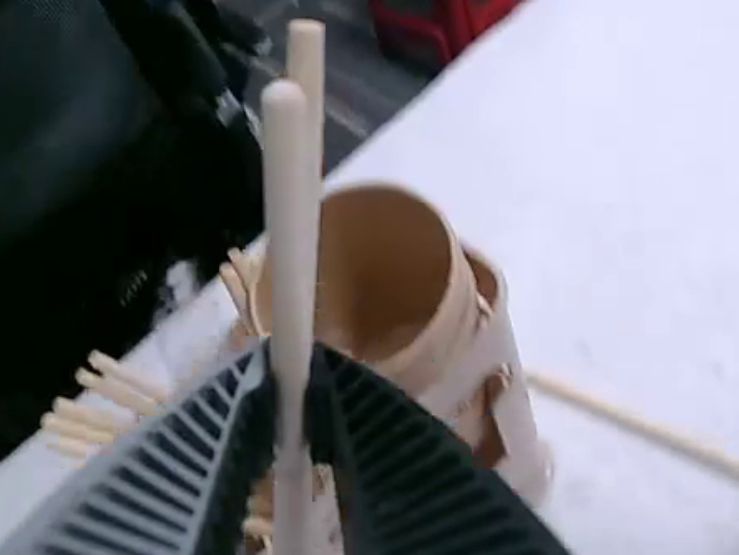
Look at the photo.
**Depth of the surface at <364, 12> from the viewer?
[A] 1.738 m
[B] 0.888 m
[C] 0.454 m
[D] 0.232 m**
[A]

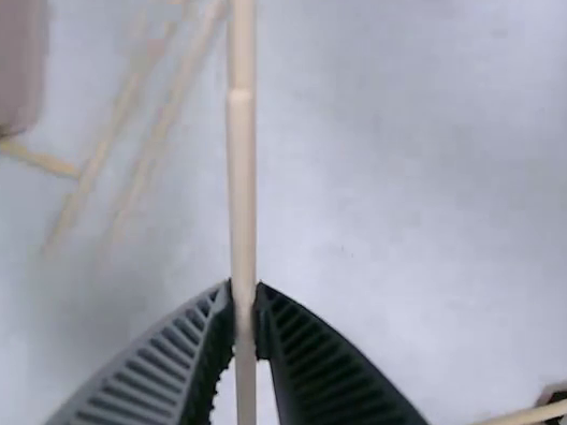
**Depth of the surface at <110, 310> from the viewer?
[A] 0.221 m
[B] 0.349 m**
[A]

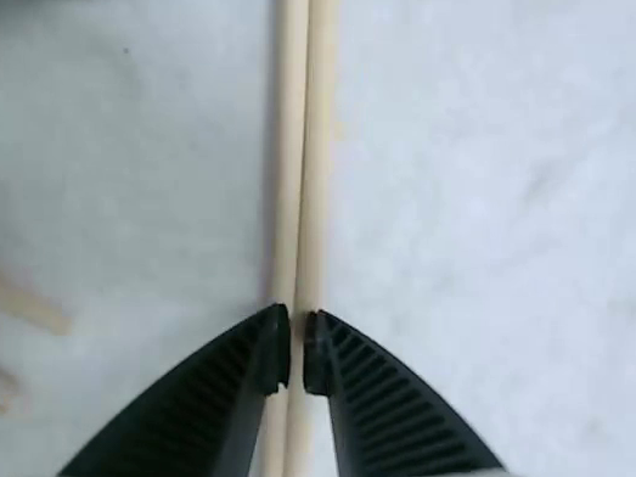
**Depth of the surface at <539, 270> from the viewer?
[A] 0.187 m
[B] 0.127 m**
[B]

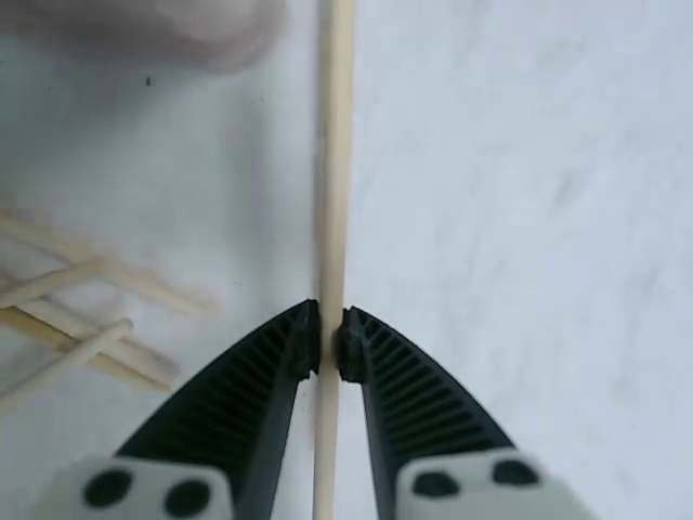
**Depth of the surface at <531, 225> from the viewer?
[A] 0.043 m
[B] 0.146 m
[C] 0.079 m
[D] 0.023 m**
[B]

